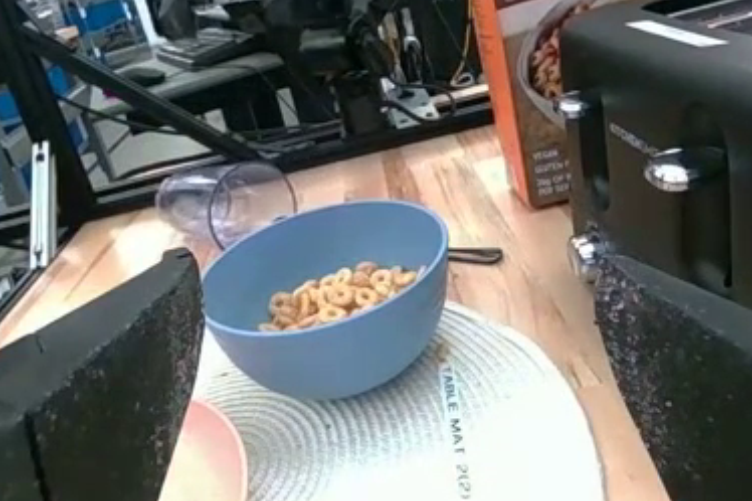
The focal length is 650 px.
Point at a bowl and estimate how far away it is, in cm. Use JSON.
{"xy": [328, 361], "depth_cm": 31.9}
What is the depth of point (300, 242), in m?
0.439
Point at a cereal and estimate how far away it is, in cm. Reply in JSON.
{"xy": [328, 298], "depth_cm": 38.7}
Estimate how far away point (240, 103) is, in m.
1.308
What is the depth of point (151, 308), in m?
0.082
